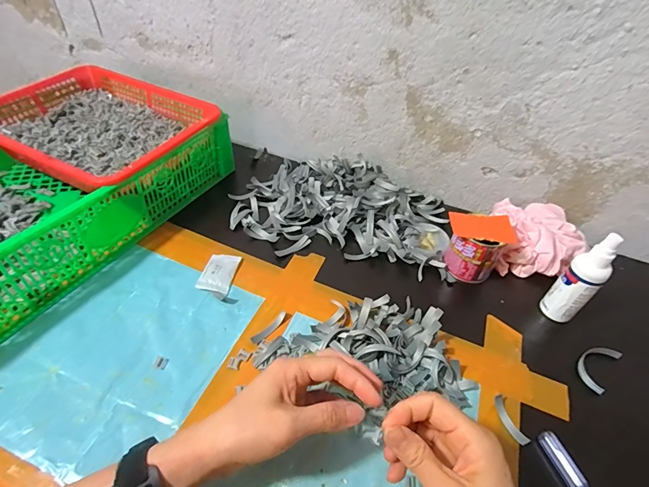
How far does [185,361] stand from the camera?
391 mm

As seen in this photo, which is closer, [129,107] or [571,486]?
[571,486]

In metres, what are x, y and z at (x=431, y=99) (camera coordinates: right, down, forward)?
(0.156, -0.207, 0.548)

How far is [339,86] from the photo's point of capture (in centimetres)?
59.0

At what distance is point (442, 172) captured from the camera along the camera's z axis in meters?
0.609

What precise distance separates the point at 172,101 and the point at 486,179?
1.704 feet

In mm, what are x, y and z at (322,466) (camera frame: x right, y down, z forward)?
(-2, 202, 328)

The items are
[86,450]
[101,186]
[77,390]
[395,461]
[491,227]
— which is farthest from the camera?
[491,227]

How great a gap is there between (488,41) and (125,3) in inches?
23.23

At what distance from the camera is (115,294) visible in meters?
0.448

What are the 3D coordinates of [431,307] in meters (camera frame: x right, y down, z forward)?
(0.131, 0.080, 0.451)

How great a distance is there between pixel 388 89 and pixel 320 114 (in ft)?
0.405

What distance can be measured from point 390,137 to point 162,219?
377 mm

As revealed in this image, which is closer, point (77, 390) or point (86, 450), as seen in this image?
point (86, 450)

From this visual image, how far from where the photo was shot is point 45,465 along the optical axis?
1.019ft

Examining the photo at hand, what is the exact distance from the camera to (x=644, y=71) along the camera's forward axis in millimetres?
436

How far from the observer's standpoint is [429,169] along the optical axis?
2.014ft

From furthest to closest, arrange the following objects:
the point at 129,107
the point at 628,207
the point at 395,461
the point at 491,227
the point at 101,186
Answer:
the point at 129,107 → the point at 628,207 → the point at 491,227 → the point at 101,186 → the point at 395,461

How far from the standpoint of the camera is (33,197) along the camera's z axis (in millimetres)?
544

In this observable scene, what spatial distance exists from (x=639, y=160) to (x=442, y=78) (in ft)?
0.919

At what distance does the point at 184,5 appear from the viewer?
618mm

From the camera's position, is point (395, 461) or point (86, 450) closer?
point (395, 461)

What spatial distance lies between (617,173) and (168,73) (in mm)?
749
